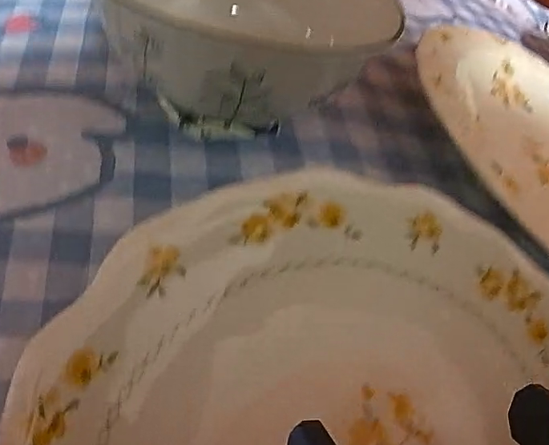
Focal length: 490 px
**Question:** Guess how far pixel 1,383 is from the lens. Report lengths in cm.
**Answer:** 12.8cm

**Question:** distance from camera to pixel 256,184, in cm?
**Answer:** 15.4cm

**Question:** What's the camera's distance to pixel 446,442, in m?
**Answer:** 0.151m

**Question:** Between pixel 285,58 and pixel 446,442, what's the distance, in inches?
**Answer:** 5.3in

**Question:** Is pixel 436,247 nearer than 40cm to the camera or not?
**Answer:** yep

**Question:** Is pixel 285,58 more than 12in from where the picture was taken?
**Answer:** nope

